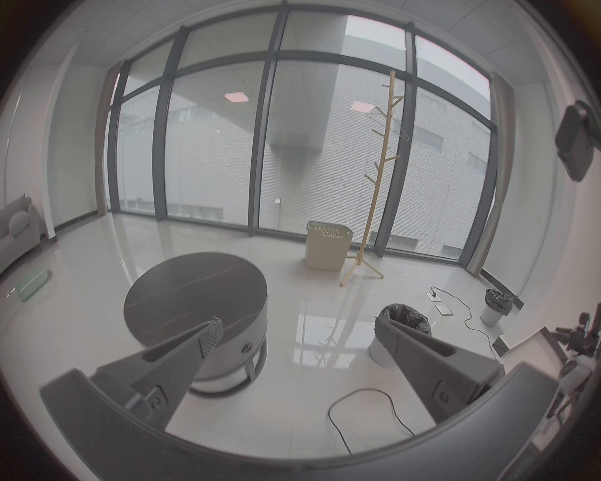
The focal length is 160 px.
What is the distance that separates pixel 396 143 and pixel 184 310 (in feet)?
6.921

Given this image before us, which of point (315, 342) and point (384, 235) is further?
point (384, 235)

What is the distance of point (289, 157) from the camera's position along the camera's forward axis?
5.247 feet

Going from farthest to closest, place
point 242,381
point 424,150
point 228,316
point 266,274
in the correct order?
point 424,150
point 266,274
point 242,381
point 228,316

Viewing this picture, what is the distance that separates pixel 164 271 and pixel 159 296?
0.473 ft

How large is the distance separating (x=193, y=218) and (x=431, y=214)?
3.058m

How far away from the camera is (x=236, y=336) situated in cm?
35.5

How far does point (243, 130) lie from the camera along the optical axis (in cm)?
150.7

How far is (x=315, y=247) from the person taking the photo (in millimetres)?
1282

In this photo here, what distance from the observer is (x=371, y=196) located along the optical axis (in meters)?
1.659

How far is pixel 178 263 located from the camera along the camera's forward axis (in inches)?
22.83

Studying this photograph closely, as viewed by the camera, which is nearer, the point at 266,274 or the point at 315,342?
the point at 315,342

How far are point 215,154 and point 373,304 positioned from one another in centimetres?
215.8

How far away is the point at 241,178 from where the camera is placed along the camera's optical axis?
1707 mm

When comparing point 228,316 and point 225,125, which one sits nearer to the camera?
point 228,316

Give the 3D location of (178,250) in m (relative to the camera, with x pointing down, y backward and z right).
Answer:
(0.092, -1.312, -1.142)

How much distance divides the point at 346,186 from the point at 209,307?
5.387 feet

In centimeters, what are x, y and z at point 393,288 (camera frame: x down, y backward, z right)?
(39.7, -121.3, 77.9)

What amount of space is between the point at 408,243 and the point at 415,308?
1.044 m

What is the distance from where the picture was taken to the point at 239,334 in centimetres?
36.4

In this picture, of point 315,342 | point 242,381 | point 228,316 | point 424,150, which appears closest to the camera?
point 228,316

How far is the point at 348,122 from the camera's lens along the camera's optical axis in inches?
54.64

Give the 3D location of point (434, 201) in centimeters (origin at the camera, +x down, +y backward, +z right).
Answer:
(-46.7, -156.7, 160.6)
